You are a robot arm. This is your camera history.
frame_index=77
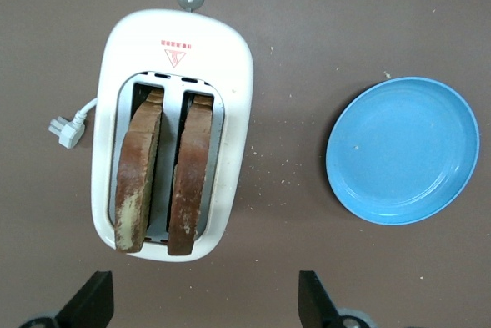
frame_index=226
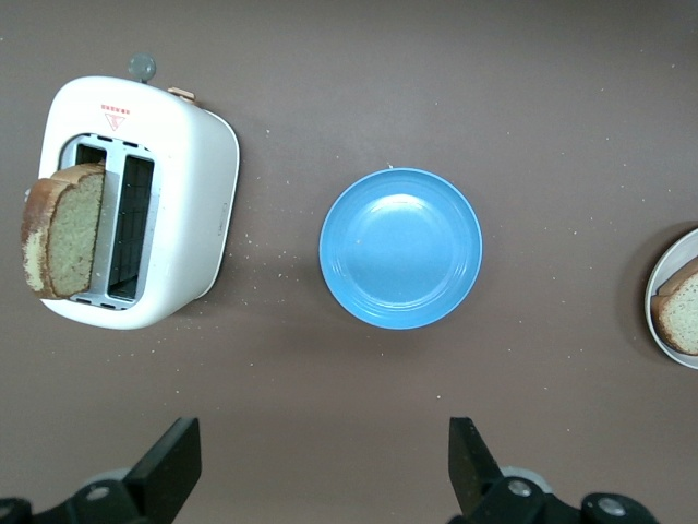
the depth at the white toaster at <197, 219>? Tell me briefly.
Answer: It's about 40.2 centimetres away.
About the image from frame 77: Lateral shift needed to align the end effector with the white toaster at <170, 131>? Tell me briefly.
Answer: 3.8 centimetres to the left, approximately.
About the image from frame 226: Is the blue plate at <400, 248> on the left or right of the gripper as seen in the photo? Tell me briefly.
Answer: Going by the photo, right.
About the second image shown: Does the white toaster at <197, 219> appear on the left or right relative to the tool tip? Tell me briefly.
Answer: Left, I think.
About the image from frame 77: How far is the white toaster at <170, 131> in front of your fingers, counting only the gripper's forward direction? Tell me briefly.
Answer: That'd be 11.6 centimetres.
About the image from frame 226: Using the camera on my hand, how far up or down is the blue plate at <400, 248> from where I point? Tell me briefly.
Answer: 5.3 centimetres up relative to the gripper axis.
